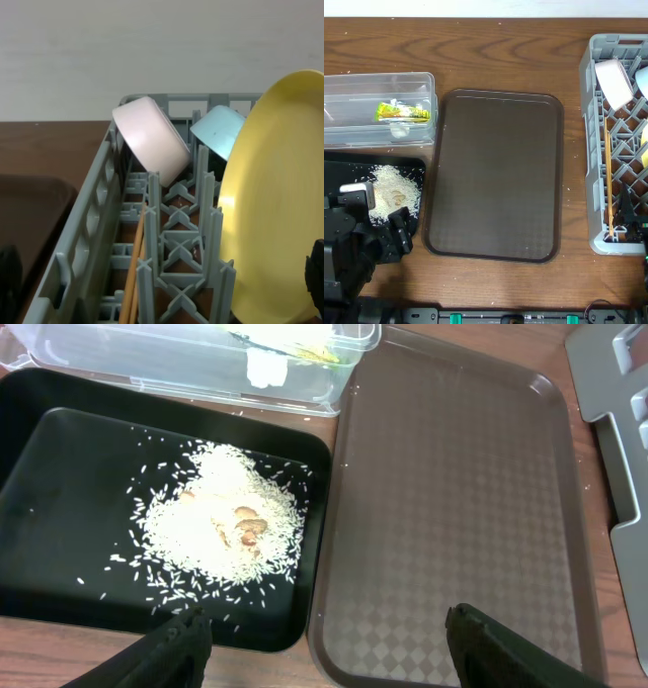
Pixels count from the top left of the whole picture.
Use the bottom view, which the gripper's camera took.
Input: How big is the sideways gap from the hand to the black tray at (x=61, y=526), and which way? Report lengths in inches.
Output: From here, 8.5 inches to the left.
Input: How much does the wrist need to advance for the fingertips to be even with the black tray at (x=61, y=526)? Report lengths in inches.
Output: Something like 6.3 inches.
